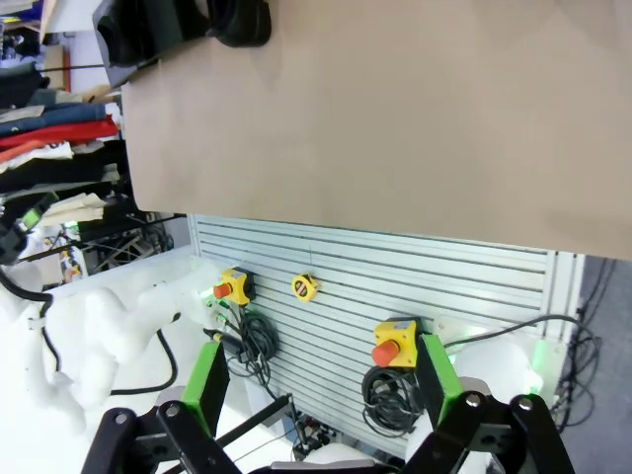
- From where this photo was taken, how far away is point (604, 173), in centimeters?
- 27.7 cm
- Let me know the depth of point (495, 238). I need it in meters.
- 0.380 m
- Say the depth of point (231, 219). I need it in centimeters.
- 94.8 cm
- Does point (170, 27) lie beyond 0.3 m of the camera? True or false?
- true
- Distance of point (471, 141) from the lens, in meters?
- 0.368 m
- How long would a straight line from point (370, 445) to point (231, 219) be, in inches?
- 27.9 in
